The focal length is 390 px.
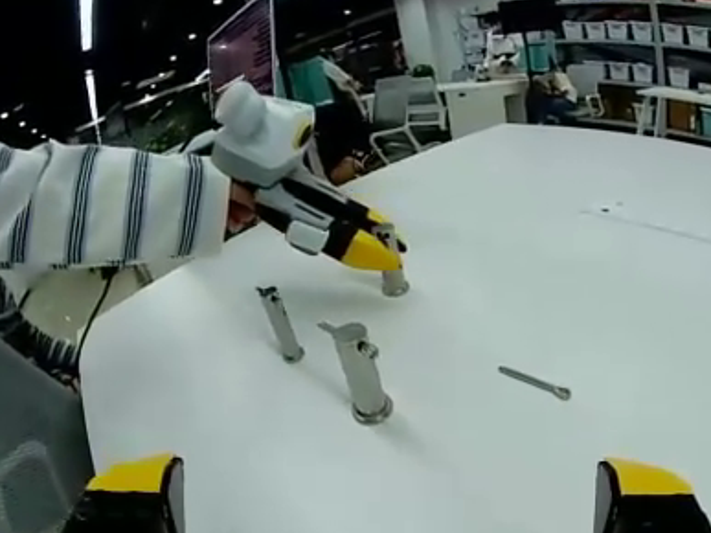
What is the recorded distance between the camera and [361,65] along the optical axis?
5.433 m

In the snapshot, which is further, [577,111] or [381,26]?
[381,26]

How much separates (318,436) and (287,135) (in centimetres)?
22.0

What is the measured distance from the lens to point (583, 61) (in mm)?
3936

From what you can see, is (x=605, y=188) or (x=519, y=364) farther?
(x=605, y=188)

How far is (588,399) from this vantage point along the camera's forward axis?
0.198 meters

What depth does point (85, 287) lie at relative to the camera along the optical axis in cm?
320.2

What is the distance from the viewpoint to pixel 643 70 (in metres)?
3.330

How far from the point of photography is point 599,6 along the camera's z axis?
3.367 metres

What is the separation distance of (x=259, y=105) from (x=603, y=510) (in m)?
0.318

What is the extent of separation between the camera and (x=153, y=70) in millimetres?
4533

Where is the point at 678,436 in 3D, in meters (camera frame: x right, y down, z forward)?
(0.185, 0.094, 0.148)

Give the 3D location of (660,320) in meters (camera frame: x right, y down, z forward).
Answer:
(0.238, 0.038, 0.233)

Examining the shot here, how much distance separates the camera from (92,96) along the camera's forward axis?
4.213m

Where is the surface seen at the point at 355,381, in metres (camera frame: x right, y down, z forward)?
(0.000, 0.066, 0.218)

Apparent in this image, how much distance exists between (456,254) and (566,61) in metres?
5.356

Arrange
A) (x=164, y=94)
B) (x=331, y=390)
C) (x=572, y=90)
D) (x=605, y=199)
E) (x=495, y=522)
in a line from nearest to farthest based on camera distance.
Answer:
(x=495, y=522)
(x=331, y=390)
(x=605, y=199)
(x=572, y=90)
(x=164, y=94)

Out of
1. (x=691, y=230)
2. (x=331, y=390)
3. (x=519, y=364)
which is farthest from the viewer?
(x=691, y=230)

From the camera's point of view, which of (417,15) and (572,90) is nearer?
(572,90)

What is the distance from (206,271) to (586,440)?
0.497 metres

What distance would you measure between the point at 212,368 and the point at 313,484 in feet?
0.534

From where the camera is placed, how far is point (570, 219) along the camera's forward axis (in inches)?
16.38

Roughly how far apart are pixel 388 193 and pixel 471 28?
5.910 meters
